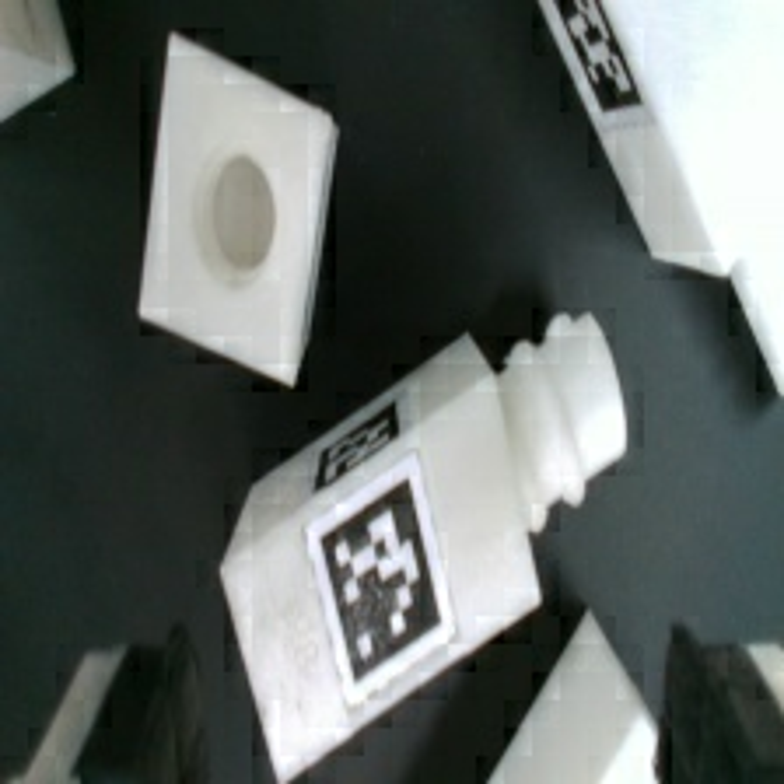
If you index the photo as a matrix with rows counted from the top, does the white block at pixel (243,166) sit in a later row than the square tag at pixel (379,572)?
No.
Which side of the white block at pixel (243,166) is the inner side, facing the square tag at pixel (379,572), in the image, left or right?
Right.
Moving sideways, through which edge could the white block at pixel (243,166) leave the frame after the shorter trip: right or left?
Left.
